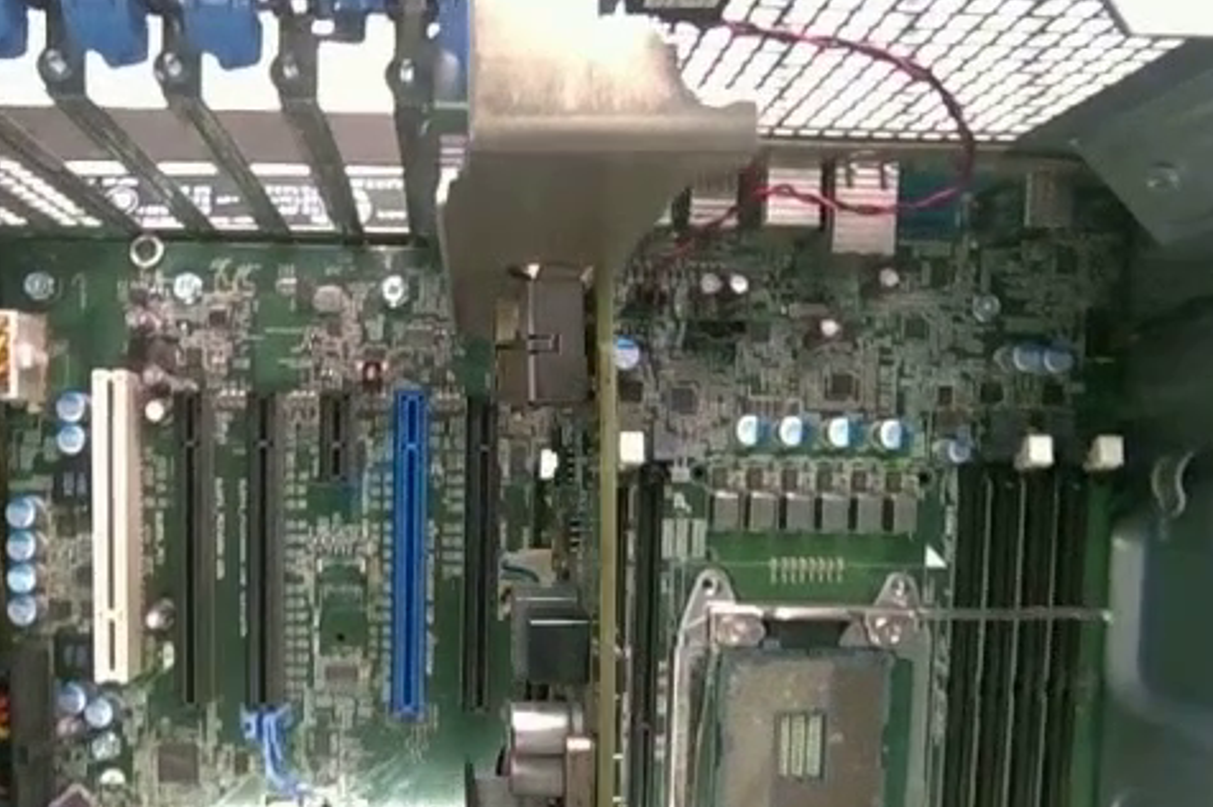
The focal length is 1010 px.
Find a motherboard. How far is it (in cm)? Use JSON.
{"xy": [302, 545], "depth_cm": 29.0}
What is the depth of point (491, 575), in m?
0.289
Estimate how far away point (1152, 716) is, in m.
0.280
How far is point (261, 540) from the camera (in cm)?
28.7
